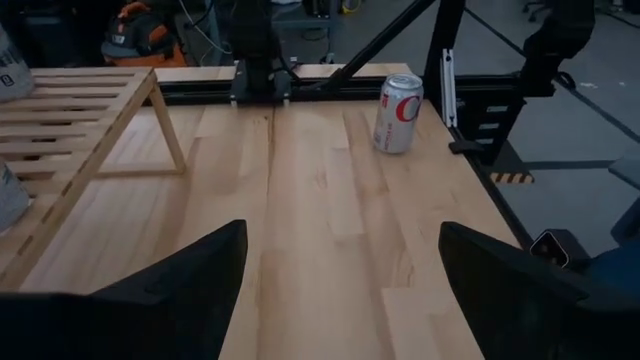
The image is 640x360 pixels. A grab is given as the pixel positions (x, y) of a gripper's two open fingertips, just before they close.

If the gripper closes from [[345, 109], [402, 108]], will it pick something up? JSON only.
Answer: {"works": false, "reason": "finger_hits_object"}

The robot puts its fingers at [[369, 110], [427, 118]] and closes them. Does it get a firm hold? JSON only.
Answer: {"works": false, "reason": "misses"}

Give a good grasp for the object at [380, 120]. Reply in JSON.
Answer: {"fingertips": [[374, 96], [428, 104]]}

